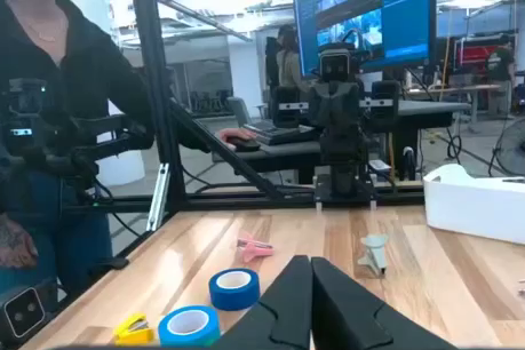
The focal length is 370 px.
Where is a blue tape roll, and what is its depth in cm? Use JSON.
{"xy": [235, 284], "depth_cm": 46.8}
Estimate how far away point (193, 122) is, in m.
0.759
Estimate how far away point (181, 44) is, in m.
4.346
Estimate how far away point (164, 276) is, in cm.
53.6
